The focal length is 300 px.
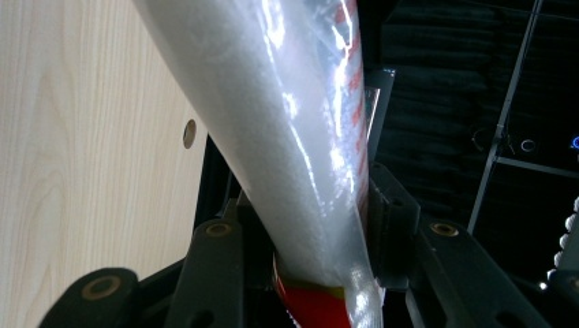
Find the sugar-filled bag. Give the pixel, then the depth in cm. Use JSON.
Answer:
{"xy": [273, 137], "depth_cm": 6.0}

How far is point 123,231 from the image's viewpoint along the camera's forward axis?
0.35 meters

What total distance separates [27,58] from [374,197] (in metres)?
0.24

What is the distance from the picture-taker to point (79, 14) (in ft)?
0.76

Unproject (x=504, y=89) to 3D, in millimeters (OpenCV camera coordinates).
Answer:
(1342, -461, 1834)

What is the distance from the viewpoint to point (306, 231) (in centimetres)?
7.0

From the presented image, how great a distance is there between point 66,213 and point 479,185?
87.64 inches

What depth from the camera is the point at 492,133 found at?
1878mm

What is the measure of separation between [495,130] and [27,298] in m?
2.25

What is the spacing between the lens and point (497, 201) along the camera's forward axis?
6.397 ft

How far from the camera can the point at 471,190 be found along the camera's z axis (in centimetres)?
195.3

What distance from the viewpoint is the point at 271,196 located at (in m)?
0.07

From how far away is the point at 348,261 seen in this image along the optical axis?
0.08m

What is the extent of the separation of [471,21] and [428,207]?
3.911ft

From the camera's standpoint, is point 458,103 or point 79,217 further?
point 458,103

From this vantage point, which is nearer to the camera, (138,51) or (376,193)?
(376,193)

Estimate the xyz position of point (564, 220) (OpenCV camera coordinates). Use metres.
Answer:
(1.835, 0.380, 1.965)

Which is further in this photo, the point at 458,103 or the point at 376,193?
the point at 458,103
